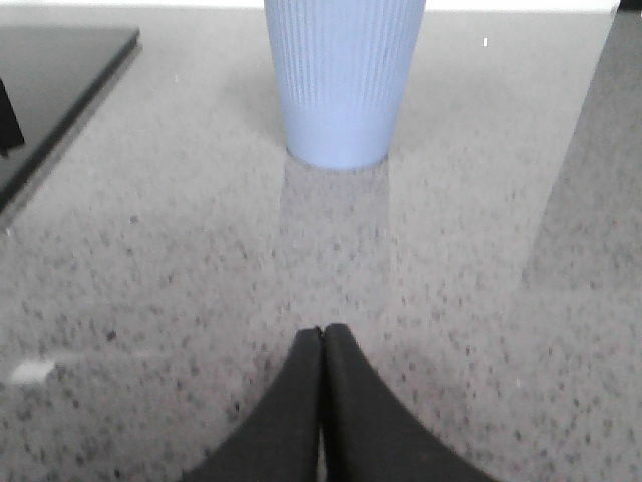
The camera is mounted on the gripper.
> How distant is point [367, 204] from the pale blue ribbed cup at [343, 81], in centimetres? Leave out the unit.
5.6
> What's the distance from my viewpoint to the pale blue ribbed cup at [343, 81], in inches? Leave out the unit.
8.6
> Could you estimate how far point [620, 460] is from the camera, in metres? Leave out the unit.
0.133
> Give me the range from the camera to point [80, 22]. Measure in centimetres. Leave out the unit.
45.2
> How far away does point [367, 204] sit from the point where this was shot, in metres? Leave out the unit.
0.228
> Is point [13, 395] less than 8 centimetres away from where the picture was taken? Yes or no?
no
